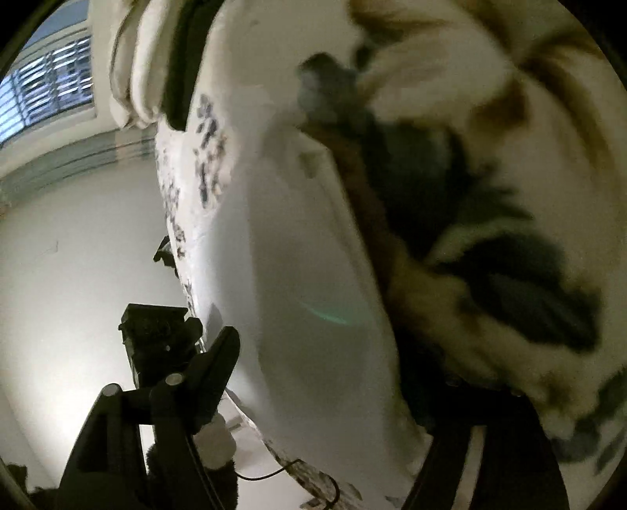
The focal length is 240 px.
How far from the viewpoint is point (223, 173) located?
0.625 ft

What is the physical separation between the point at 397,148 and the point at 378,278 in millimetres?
46

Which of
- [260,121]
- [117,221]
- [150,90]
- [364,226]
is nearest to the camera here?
[364,226]

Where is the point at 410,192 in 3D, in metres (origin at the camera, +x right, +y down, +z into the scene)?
(0.030, -0.023, 0.066)

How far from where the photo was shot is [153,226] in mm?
1740

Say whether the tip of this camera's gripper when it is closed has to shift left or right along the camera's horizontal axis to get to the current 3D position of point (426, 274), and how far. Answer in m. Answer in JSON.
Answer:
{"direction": "right", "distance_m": 0.035}

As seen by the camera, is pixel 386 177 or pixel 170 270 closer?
pixel 386 177

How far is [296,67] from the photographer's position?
0.286 ft

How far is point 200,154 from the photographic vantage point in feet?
0.799

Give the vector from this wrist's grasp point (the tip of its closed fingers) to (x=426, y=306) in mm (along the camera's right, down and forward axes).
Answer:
(36, -24, -57)

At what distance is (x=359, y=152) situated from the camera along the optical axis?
77 millimetres

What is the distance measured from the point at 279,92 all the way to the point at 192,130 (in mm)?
238

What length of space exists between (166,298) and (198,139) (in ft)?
5.974

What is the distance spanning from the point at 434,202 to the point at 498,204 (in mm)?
20

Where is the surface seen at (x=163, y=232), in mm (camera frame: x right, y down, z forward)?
(-1262, -298, 1775)

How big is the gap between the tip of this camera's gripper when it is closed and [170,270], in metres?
1.992

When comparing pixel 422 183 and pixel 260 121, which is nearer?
pixel 422 183

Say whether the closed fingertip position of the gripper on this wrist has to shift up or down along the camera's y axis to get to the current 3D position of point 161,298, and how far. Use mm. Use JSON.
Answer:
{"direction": "down", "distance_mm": 213}

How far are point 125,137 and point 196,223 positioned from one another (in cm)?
197.4

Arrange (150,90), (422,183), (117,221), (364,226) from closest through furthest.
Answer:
(422,183) < (364,226) < (150,90) < (117,221)

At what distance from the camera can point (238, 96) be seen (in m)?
0.137

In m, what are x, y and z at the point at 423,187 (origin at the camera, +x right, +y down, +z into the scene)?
(0.033, -0.023, 0.062)

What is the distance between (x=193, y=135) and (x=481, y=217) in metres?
0.338

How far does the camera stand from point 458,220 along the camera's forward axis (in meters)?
0.056

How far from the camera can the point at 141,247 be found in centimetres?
165.4

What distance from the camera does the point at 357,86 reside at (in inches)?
2.65

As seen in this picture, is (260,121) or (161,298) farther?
(161,298)
